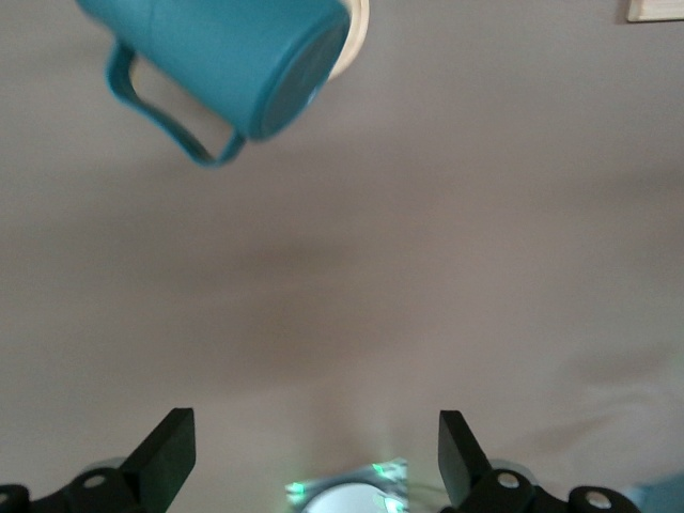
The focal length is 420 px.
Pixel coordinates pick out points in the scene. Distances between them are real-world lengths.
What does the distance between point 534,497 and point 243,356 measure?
18.56 inches

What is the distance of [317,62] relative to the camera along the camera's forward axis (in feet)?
0.677

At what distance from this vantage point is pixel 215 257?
0.471 metres

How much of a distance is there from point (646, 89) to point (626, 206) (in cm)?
15.4

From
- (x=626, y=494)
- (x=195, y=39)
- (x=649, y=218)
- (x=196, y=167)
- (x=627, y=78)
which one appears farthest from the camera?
(x=626, y=494)

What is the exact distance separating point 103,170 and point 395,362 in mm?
433

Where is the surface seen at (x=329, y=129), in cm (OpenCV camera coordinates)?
(-1.7, -14.1, 44.5)

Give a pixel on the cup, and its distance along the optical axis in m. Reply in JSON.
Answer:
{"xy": [230, 59], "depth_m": 0.187}

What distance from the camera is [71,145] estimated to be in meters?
0.396

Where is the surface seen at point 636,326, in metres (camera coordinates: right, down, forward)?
(0.482, 0.108, 0.680)

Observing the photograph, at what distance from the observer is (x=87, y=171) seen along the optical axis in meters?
0.407

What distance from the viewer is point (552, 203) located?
54.6 centimetres

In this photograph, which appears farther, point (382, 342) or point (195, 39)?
point (382, 342)

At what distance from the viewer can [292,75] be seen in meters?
0.193

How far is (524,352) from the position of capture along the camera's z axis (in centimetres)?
64.3

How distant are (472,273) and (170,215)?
385 mm

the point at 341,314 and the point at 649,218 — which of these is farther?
the point at 649,218

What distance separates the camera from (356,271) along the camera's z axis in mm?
520
